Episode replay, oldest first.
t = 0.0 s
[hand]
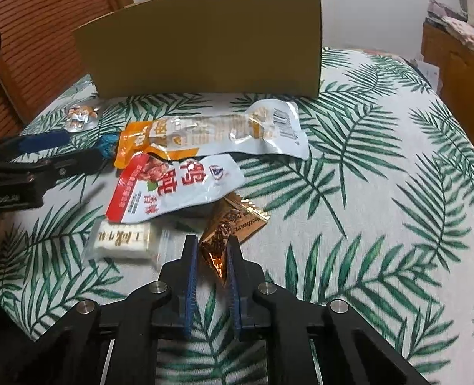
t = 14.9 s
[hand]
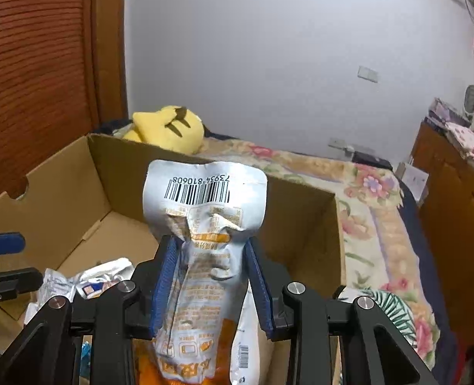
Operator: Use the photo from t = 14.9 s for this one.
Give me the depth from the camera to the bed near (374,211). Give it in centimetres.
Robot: 84
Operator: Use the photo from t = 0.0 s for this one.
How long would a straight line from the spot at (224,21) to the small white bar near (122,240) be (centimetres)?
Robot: 21
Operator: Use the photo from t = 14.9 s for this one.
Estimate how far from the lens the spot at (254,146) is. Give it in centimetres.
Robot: 112
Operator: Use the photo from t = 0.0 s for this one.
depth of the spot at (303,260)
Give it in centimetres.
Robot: 13
